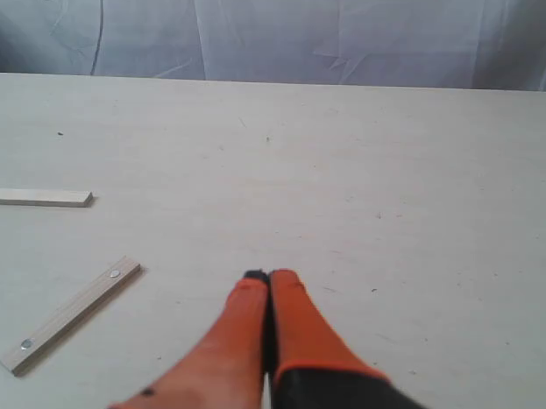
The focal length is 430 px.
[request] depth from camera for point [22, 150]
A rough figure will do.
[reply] 51 centimetres
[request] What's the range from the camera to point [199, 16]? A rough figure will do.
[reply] 73 centimetres
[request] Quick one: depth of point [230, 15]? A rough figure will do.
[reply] 72 centimetres
